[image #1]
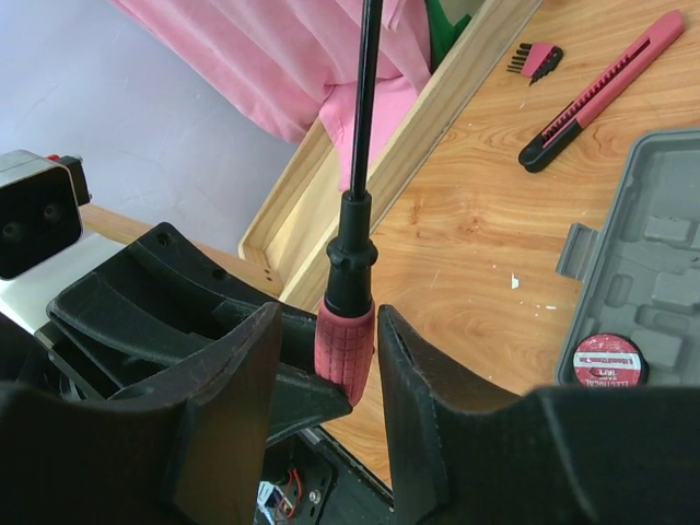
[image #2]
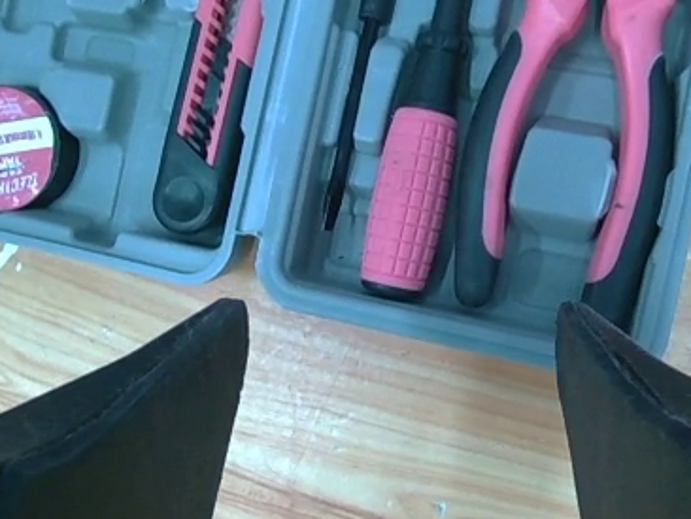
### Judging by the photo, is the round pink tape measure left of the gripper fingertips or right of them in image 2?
Left

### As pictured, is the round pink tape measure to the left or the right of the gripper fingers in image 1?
Right

